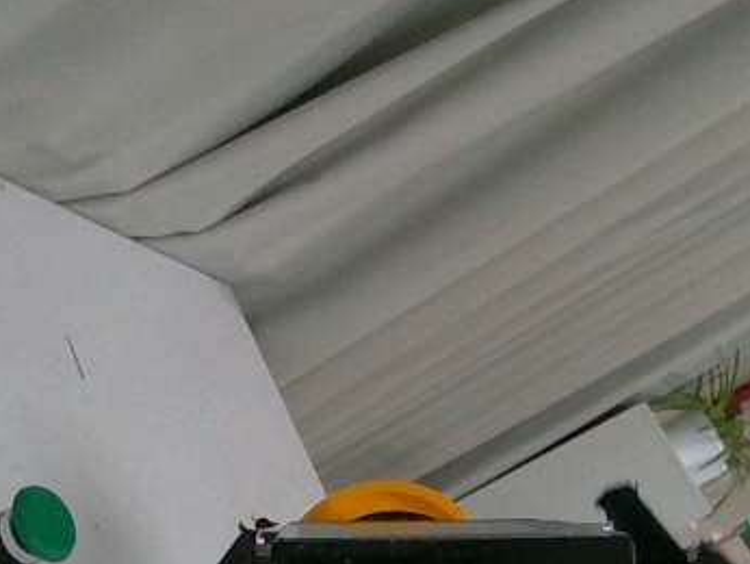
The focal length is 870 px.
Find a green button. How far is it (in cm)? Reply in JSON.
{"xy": [42, 523], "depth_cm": 39.9}
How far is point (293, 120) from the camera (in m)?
0.735
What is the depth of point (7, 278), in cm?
62.4
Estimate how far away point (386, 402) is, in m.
1.396
